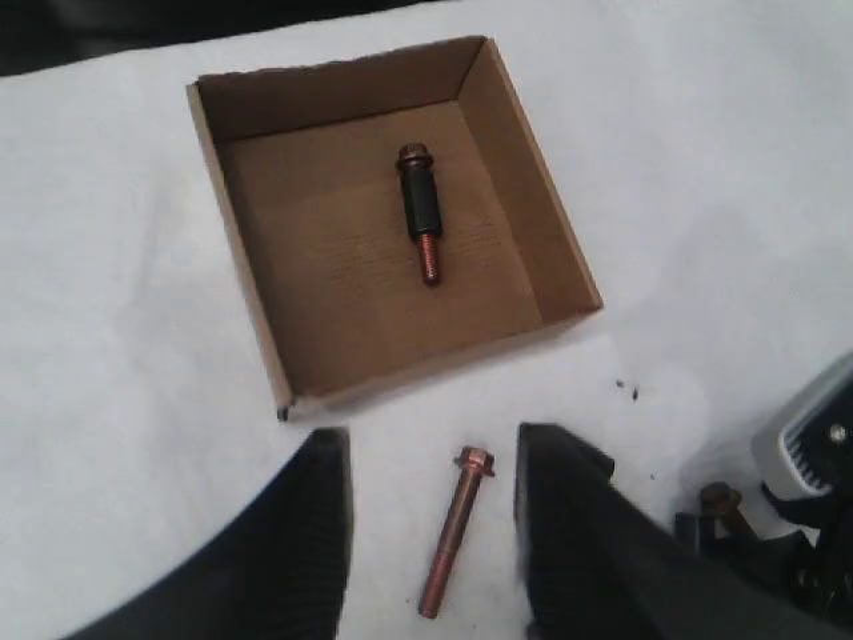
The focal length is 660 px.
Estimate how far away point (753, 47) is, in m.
0.435
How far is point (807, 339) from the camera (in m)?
0.375
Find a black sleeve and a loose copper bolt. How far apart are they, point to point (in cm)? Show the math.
Black sleeve: at (420, 215), depth ≈ 33.4 cm
Loose copper bolt: at (453, 535), depth ≈ 29.5 cm
Offset in the image plane ≈ 14.9 cm
Depth offset = 33.4 − 29.5 = 3.9 cm
Straight-line distance = √(offset in the image plane² + depth offset²) = √(14.9² + 3.9²) = 15.4 cm
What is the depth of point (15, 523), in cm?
26.9
